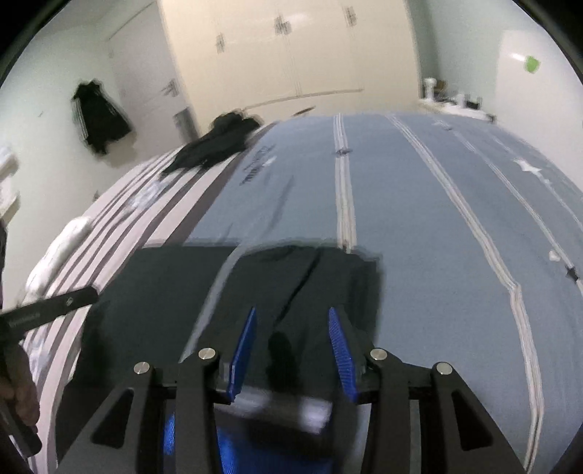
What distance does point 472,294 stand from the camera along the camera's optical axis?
0.519 feet

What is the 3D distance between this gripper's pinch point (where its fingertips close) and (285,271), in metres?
0.056

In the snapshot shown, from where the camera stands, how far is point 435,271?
0.189 metres

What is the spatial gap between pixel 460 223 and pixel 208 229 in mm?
354

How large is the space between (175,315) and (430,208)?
0.317 metres

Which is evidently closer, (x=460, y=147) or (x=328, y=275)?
(x=328, y=275)

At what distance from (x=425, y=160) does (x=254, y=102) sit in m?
1.299

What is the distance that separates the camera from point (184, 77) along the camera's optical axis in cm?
108.7

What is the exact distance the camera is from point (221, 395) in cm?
6.1

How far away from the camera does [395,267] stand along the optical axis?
0.205m

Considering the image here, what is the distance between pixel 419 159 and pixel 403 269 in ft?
0.946

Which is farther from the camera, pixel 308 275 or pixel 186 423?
pixel 308 275

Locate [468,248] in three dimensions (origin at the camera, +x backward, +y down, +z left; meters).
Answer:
(-0.196, -0.006, -0.198)

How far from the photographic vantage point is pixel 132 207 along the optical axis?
0.517m

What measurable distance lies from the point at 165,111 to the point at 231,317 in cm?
253.7

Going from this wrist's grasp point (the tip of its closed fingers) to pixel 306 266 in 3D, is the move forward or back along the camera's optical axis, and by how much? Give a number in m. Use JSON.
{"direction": "forward", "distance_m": 0.050}

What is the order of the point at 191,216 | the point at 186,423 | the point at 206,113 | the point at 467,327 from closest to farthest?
the point at 186,423, the point at 467,327, the point at 191,216, the point at 206,113

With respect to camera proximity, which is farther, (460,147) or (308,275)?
(460,147)

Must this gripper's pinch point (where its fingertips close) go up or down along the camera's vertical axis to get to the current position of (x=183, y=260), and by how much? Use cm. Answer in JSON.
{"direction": "up", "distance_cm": 3.0}

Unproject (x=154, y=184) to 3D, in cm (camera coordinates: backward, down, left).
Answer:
(-60.0, -22.1, 43.4)

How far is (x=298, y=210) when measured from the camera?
0.312 meters

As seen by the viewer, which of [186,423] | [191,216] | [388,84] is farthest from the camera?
[388,84]

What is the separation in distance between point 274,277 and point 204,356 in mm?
109

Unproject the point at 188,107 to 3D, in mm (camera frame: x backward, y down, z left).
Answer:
(-1384, -1158, 811)

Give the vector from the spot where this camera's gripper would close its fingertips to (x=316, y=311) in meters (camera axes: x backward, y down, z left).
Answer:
(-0.021, 0.003, -0.016)

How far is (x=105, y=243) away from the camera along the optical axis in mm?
412

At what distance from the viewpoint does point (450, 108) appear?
678 millimetres
